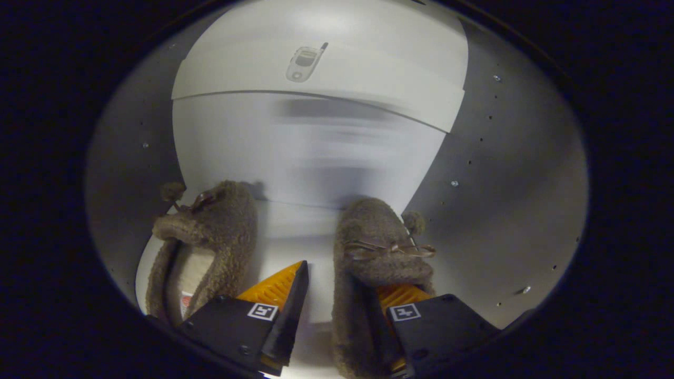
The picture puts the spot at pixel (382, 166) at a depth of 19 centimetres.
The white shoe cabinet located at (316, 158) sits 18 centimetres from the camera.
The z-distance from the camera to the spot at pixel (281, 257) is 16 centimetres.
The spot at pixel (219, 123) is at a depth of 14 centimetres.
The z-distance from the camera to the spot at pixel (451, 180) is 16 centimetres.
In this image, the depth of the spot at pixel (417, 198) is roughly 22 centimetres.
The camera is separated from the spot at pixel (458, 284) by 12 centimetres.
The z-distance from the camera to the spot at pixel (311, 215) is 22 centimetres.
